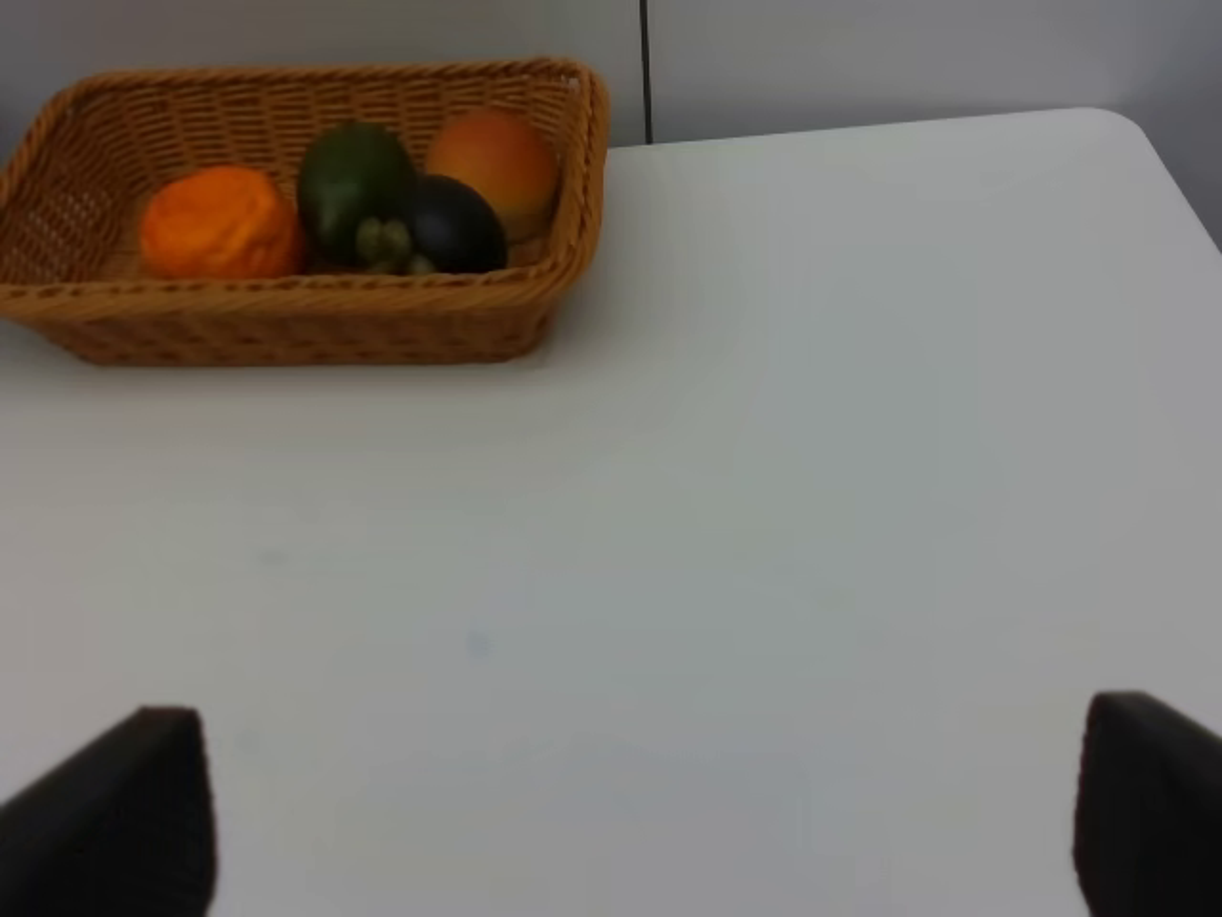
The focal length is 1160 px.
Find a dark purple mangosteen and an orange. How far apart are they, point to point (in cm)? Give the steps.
Dark purple mangosteen: pixel (443, 224), depth ≈ 51.9 cm
Orange: pixel (216, 220), depth ≈ 53.7 cm
Offset across the image ≈ 10.7 cm
Depth offset = 53.7 − 51.9 = 1.8 cm
Distance = √(offset across the image² + depth offset²) = √(10.7² + 1.8²) = 10.9 cm
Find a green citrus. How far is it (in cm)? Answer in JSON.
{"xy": [352, 176], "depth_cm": 55.8}
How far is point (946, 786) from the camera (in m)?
0.397
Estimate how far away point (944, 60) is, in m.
0.649
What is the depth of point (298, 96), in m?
0.623
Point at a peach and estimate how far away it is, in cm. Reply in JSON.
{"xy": [491, 165], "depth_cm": 57.2}
